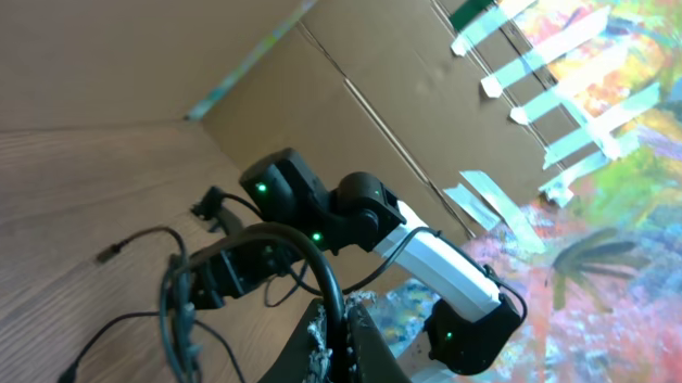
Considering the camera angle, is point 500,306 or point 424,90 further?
point 424,90

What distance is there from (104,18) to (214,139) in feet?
1.967

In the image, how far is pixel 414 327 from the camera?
1166 millimetres

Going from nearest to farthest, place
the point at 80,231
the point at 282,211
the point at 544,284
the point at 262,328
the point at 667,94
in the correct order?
the point at 282,211 < the point at 80,231 < the point at 262,328 < the point at 667,94 < the point at 544,284

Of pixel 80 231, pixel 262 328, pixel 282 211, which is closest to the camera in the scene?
pixel 282 211

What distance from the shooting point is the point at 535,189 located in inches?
40.08

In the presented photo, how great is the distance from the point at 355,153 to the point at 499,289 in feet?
2.312

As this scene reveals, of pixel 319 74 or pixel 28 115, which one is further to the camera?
pixel 319 74

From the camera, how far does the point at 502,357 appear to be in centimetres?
116.0

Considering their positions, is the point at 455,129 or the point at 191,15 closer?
the point at 191,15

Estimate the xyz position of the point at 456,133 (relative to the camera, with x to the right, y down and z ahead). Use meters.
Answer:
(0.334, -0.167, 1.017)

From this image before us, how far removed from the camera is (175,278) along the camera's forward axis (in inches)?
15.22

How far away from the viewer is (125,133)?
0.817 m

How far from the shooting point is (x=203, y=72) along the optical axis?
909 mm

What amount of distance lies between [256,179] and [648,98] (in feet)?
3.464

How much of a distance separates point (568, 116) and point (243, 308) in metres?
0.968

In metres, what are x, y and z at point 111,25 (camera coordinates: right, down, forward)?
(-0.369, -0.267, 0.562)

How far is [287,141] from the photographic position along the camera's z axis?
1.099m

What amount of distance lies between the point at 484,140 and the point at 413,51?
32.4 cm

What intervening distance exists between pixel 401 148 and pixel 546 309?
0.687 m

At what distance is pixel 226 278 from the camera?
1.251ft

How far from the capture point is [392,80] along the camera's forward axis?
1004 millimetres

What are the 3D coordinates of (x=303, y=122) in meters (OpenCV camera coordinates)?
(-0.114, -0.211, 1.073)
